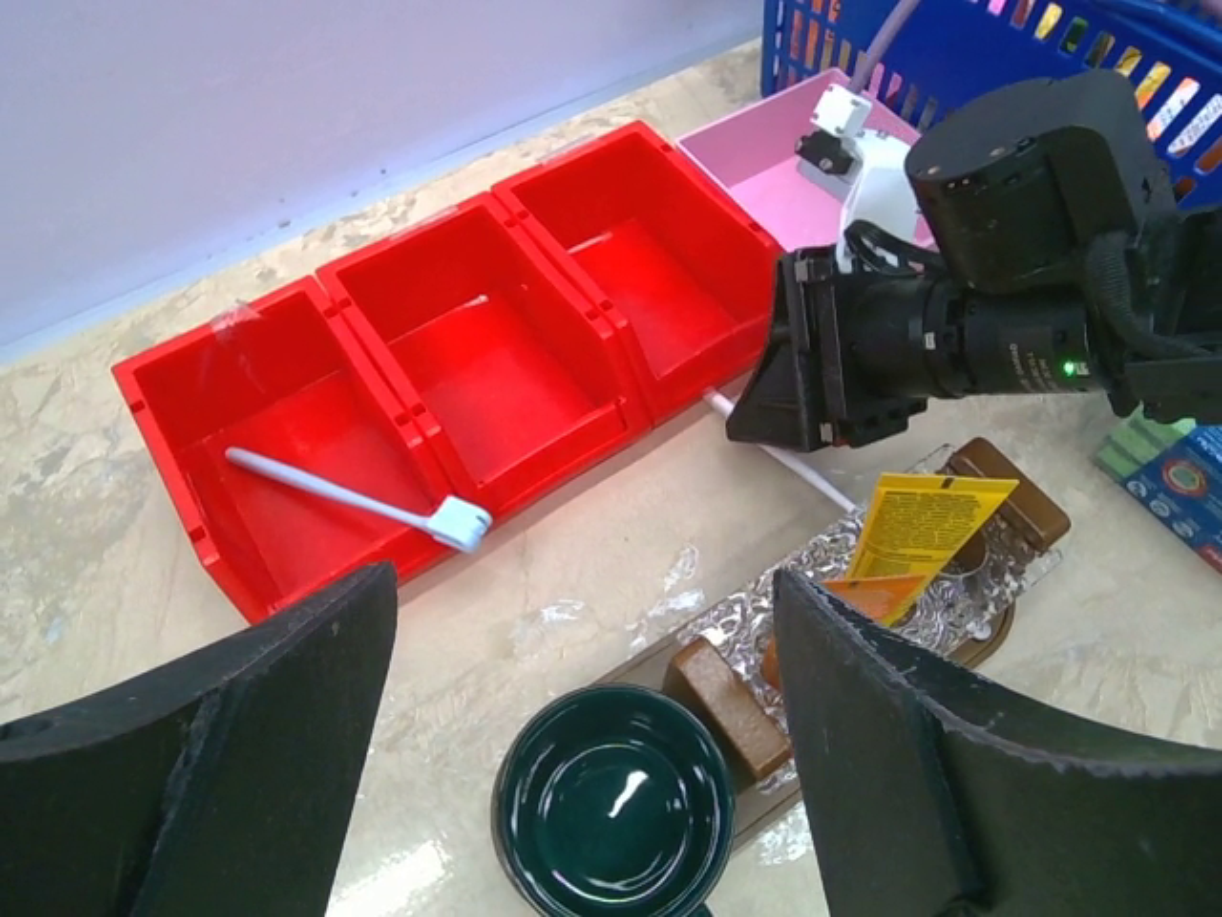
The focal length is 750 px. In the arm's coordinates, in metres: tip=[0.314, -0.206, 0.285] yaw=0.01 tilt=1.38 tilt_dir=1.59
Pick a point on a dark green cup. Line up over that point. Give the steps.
Dark green cup: at (615, 812)
Spot straight below the gripper: (607, 761)
Gap right in the picture ≈ 0.004 m
Gap up in the picture ≈ -0.019 m
Picture right, in the arm's axes = (cos(yaw), sin(yaw)) = (cos(0.01), sin(0.01)) = (1.000, 0.010)
Picture up, in the arm's axes = (-sin(yaw), cos(yaw)) = (-0.010, 1.000)
Move = gap right · picture right + gap up · picture up = 0.004 · (1.000, 0.010) + (-0.019) · (-0.010, 1.000) = (0.004, -0.019) m
Target = tip + move = (0.314, -0.206) + (0.004, -0.019) = (0.318, -0.225) m
Length of the move = √(0.004² + (-0.019)²) = 0.019 m
Already lined up (within 0.02 m)? 0.019 < 0.02, so yes
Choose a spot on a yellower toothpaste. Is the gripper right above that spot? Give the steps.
Yellower toothpaste: at (927, 526)
Spot straight below the gripper: (607, 761)
Gap right in the picture ≈ 0.120 m
Gap up in the picture ≈ 0.065 m
Picture right, in the arm's axes = (cos(yaw), sin(yaw)) = (cos(0.01), sin(0.01)) = (1.000, 0.010)
Picture up, in the arm's axes = (-sin(yaw), cos(yaw)) = (-0.010, 1.000)
Move = gap right · picture right + gap up · picture up = 0.120 · (1.000, 0.010) + 0.065 · (-0.010, 1.000) = (0.119, 0.066) m
Target = tip + move = (0.314, -0.206) + (0.119, 0.066) = (0.433, -0.140) m
Length of the move = √(0.119² + 0.066²) = 0.136 m
Lined up (within 0.02 m)? 0.136 ≥ 0.02, so no
